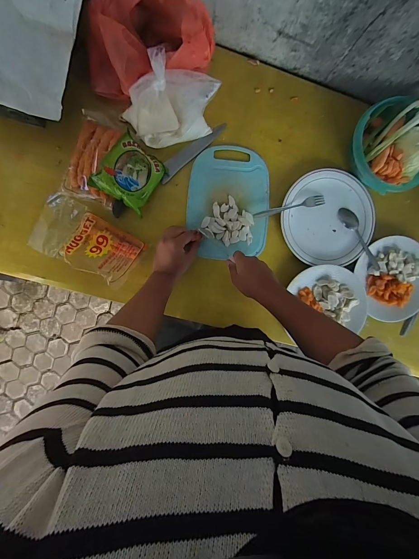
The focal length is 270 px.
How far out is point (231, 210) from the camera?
594 millimetres

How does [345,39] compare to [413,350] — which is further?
[413,350]

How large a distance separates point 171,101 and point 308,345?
524 mm

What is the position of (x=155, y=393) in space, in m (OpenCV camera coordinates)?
(-0.047, 0.101, 0.235)

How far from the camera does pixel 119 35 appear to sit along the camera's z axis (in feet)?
1.539

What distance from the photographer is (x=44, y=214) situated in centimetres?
55.7

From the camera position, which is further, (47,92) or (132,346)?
(47,92)

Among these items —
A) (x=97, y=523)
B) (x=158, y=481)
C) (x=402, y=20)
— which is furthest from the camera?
(x=402, y=20)

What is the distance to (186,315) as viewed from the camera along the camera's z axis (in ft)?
1.997

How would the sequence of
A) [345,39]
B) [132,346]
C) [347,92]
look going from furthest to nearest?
[347,92]
[345,39]
[132,346]

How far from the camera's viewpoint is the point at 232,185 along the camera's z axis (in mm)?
594

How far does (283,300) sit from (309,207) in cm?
25.7

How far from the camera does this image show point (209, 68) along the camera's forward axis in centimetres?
56.8

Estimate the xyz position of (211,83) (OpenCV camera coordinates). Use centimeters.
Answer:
(0.4, -36.0, 48.7)

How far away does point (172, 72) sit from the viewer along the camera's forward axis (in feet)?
1.599

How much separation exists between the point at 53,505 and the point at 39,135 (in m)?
0.638

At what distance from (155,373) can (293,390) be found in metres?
0.133

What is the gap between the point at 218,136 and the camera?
1.917ft

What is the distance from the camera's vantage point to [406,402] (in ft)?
0.992

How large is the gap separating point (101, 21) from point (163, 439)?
2.097 ft

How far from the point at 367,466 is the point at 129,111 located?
0.655 m

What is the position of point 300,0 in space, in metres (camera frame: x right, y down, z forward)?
(0.156, -0.478, 0.454)

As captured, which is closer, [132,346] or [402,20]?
[132,346]
